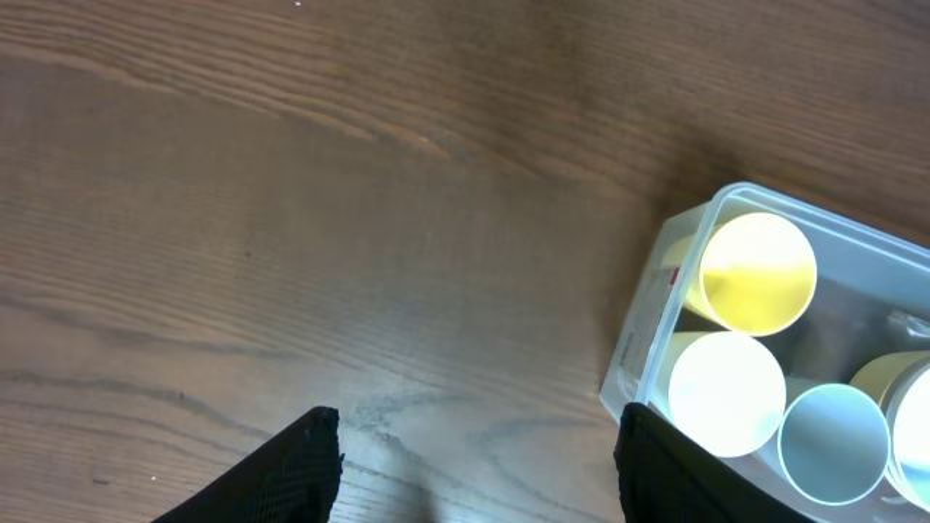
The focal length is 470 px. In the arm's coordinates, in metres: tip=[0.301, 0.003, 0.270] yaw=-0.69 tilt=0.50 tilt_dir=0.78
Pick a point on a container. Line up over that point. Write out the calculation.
Container: pixel (874, 268)
Where the gripper would land: (448, 318)
Error right in the picture ≈ 0.303 m
Error up in the picture ≈ 0.041 m
Picture right, in the arm's axes = (cos(yaw), sin(yaw)) = (cos(-0.69), sin(-0.69)) = (0.771, -0.637)
Picture up, in the arm's axes = (-sin(yaw), cos(yaw)) = (0.637, 0.771)
Move = error right · picture right + error up · picture up = 0.303 · (0.771, -0.637) + 0.041 · (0.637, 0.771) = (0.260, -0.161) m
New position = tip + move = (0.301, 0.003) + (0.260, -0.161) = (0.561, -0.158) m
Distance to move = √(0.260² + (-0.161)²) = 0.306 m
Lined up already (within 0.02 m)? 0.306 ≥ 0.02, so no
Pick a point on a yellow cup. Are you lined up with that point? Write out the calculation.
Yellow cup: pixel (750, 291)
Where the gripper would land: (448, 318)
Error right in the picture ≈ 0.207 m
Error up in the picture ≈ 0.024 m
Picture right, in the arm's axes = (cos(yaw), sin(yaw)) = (cos(-0.69), sin(-0.69)) = (0.771, -0.637)
Picture up, in the arm's axes = (-sin(yaw), cos(yaw)) = (0.637, 0.771)
Move = error right · picture right + error up · picture up = 0.207 · (0.771, -0.637) + 0.024 · (0.637, 0.771) = (0.175, -0.113) m
New position = tip + move = (0.301, 0.003) + (0.175, -0.113) = (0.476, -0.110) m
Distance to move = √(0.175² + (-0.113)²) = 0.208 m
Lined up (within 0.02 m)? 0.208 ≥ 0.02, so no
